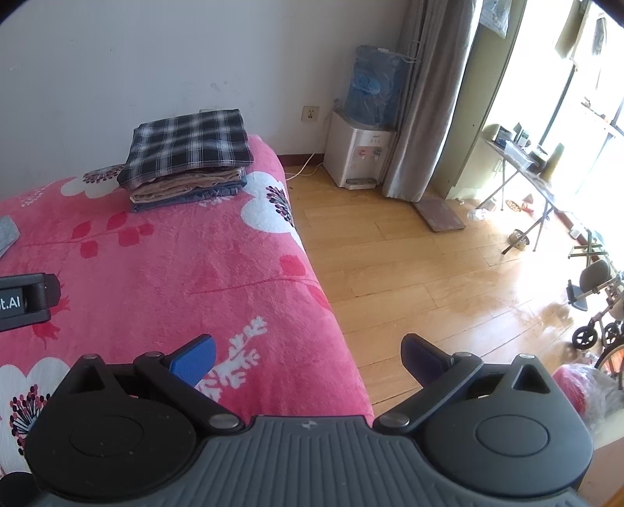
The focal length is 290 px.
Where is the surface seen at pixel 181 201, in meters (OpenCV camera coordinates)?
(-0.257, -0.134, 0.533)

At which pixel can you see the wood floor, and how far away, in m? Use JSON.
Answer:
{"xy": [488, 296], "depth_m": 1.230}

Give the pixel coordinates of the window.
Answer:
[554,129]

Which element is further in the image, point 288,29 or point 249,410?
point 288,29

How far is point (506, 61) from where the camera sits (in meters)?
0.92

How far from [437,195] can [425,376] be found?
5.893ft

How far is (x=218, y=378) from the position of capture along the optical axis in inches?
13.27

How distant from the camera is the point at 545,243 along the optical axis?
1.63 meters

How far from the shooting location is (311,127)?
58.76 inches

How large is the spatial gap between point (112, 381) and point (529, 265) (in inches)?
77.84

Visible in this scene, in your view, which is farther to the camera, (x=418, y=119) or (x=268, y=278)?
(x=418, y=119)

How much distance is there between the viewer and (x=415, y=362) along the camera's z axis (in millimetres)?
114

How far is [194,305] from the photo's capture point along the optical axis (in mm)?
398

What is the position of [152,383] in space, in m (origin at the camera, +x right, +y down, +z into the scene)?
(-0.047, 0.034, 0.073)

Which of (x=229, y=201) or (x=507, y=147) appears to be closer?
(x=229, y=201)

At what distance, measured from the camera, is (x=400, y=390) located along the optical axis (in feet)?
2.94

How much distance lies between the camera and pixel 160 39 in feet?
2.83

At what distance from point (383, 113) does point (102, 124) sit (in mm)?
1416

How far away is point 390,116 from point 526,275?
1.19 meters
